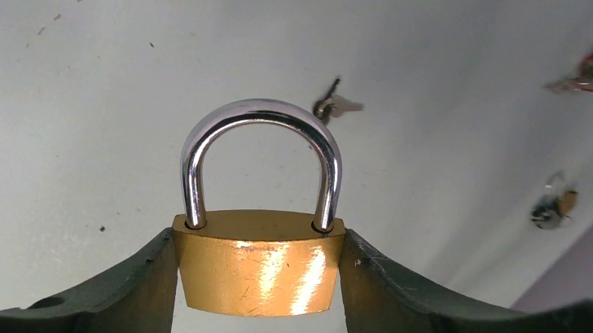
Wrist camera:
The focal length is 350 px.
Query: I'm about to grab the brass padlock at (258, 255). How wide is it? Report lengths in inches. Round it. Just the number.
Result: 2
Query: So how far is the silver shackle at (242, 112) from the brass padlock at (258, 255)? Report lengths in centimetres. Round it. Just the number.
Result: 5
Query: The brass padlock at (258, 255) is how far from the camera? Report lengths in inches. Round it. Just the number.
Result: 5
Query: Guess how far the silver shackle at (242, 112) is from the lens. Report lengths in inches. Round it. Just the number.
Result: 4
